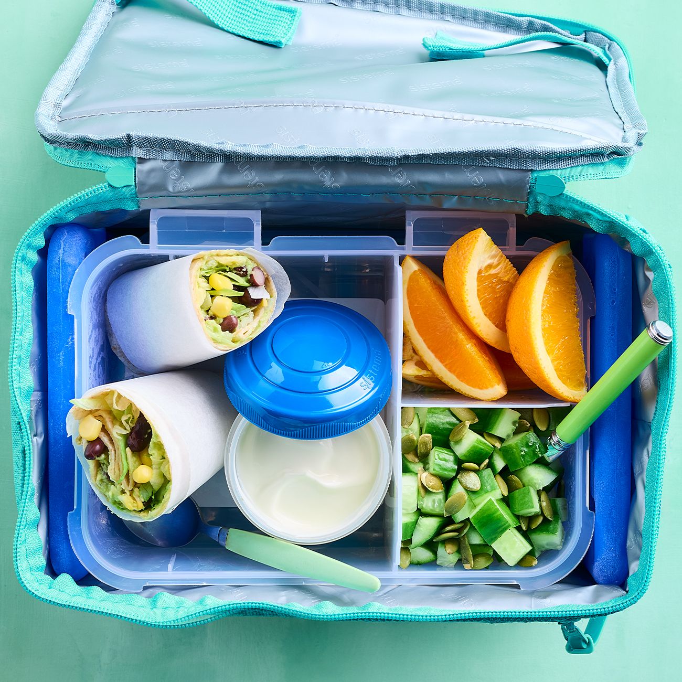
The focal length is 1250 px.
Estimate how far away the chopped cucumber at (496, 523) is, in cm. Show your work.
Opposite edges: (478, 531), (508, 508)
Real span ~ 1.6 cm
Span in pixels = sqrt((508 - 478)**2 + (531 - 508)**2) = 38 px
Depth = focal length * real span / span in pixels = 1250 * 1.6 / 38 = 52.6 cm
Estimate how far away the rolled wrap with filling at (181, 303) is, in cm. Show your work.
Opposite edges: (109, 332), (289, 281)
Real span ~ 7.7 cm
Span in pixels = sqrt((289 - 109)**2 + (332 - 281)**2) = 187 px
Depth = focal length * real span / span in pixels = 1250 * 7.7 / 187 = 51.5 cm
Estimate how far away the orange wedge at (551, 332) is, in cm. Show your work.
Opposite edges: (550, 246), (567, 402)
Real span ~ 6.6 cm
Span in pixels = sqrt((567 - 550)**2 + (402 - 246)**2) = 157 px
Depth = focal length * real span / span in pixels = 1250 * 6.6 / 157 = 52.5 cm
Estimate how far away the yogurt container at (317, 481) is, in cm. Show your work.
Opposite edges: (224, 473), (391, 473)
Real span ~ 7.3 cm
Span in pixels = 391 - 224 = 167 px
Depth = focal length * real span / span in pixels = 1250 * 7.3 / 167 = 54.6 cm
